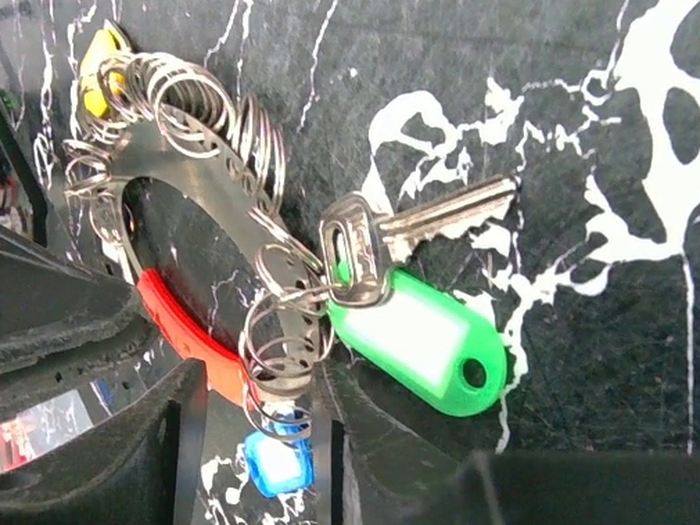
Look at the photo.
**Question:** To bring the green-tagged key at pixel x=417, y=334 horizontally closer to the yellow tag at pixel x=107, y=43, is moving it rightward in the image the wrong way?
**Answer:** yes

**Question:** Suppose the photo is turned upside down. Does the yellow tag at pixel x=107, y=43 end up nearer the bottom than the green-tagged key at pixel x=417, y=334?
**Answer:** yes

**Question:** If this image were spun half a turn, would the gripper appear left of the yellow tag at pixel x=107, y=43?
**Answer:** yes

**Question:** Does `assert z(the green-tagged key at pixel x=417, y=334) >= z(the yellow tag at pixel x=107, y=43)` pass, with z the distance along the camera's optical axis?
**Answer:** no

